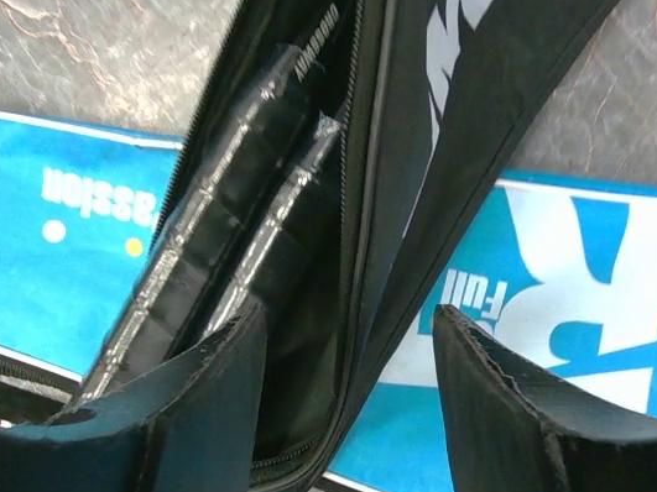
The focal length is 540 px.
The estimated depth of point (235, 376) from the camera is 109 mm.
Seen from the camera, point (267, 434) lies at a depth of 225 mm.
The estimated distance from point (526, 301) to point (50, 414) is 253 mm.
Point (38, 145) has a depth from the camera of 255 mm.
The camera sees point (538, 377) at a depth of 91 mm.
